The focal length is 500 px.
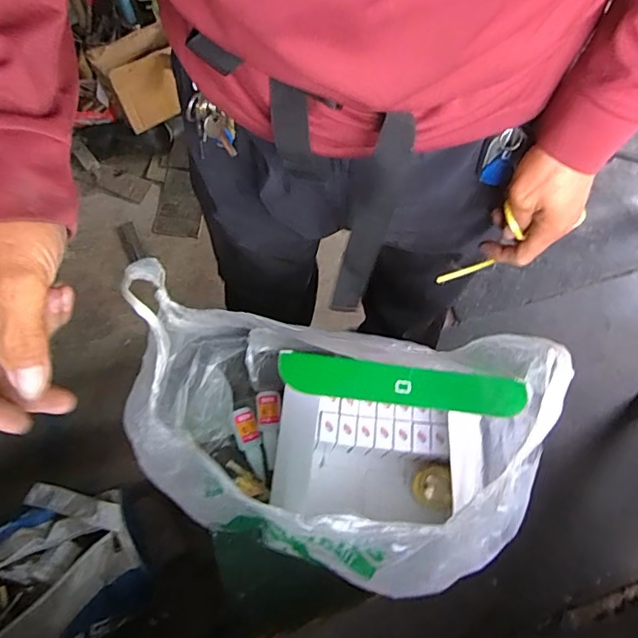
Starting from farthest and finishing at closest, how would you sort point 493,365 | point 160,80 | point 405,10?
1. point 160,80
2. point 493,365
3. point 405,10

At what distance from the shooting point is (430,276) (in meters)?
0.633

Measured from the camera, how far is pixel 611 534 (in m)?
0.973

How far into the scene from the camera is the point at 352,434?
615mm

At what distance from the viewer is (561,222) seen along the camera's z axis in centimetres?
41.9

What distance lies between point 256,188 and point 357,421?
0.994ft

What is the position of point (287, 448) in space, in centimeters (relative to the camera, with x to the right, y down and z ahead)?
(-3.7, 15.1, 59.8)

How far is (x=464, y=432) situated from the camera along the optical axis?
58.2cm

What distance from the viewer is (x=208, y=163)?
20.83 inches

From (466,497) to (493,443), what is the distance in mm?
73

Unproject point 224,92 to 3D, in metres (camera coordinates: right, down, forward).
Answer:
(-0.081, -0.195, 0.423)

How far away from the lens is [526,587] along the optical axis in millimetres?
963

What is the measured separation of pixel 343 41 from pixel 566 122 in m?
0.228

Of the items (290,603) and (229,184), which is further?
(290,603)

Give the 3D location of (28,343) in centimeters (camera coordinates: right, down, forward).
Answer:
(-14.9, 1.2, 25.9)

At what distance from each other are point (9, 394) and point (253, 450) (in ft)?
1.434

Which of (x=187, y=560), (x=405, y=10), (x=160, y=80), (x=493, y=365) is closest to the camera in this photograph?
(x=405, y=10)

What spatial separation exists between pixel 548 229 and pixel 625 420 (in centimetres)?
81.3

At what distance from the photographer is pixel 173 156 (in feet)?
4.089

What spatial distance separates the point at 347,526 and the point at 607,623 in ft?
2.417

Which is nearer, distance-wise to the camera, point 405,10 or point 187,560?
point 405,10

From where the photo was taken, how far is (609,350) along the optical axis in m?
1.070
